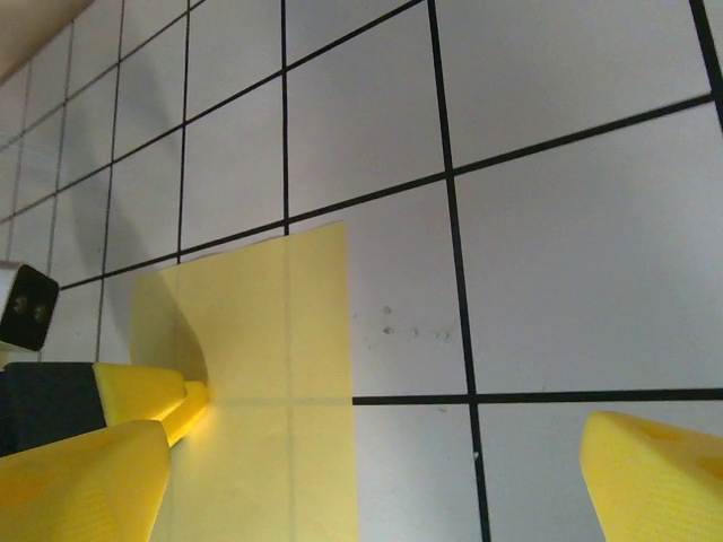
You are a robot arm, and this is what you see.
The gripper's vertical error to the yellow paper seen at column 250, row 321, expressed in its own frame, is 6.8 centimeters down.
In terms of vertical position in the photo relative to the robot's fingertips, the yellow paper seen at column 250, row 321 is further up.
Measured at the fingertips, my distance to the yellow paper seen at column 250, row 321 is 18.1 centimeters.
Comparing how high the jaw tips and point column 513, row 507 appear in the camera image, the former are higher.
